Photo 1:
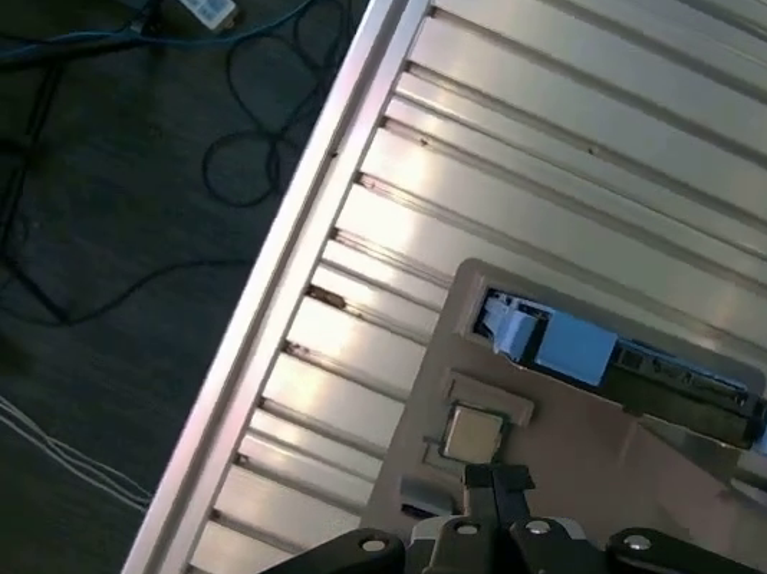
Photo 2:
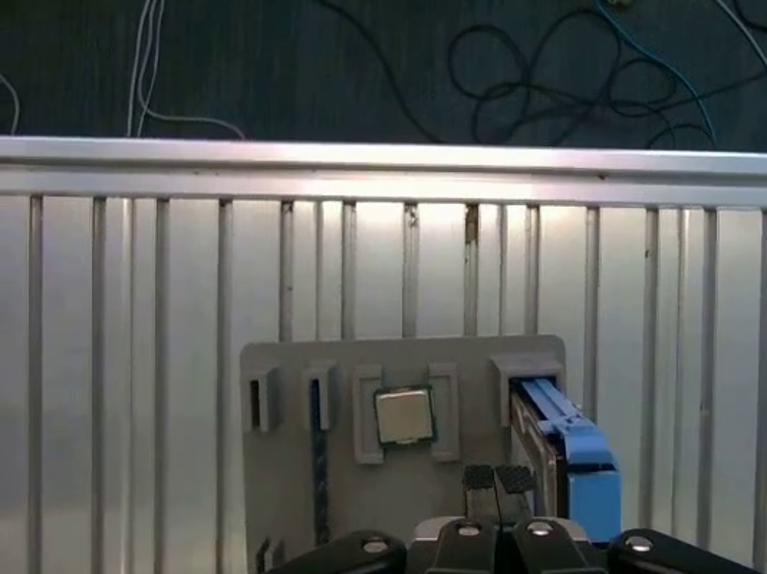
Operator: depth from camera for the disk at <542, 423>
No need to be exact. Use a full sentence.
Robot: From where the picture was taken, the disk at <542, 423> is about 246 mm away.
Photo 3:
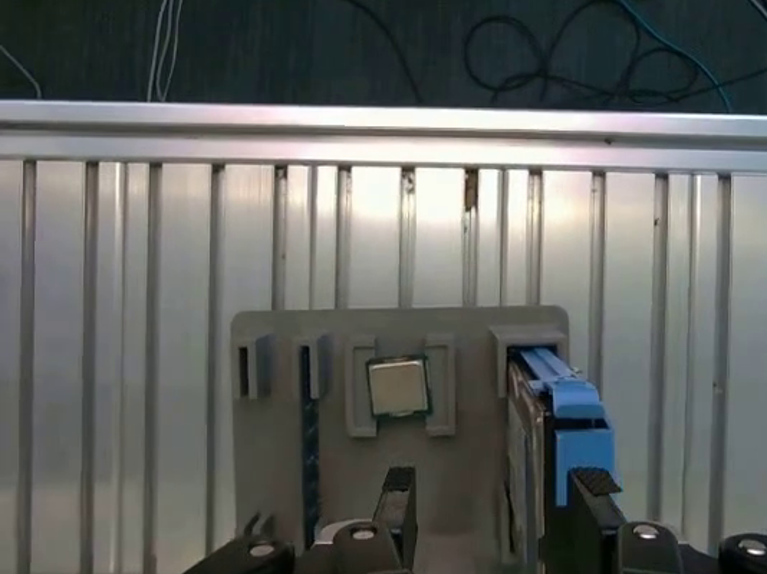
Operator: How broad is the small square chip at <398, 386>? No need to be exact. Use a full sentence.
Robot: The small square chip at <398, 386> is approximately 33 mm in width.
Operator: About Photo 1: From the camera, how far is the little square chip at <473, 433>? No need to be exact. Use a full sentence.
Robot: The camera depth at the little square chip at <473, 433> is 352 mm.
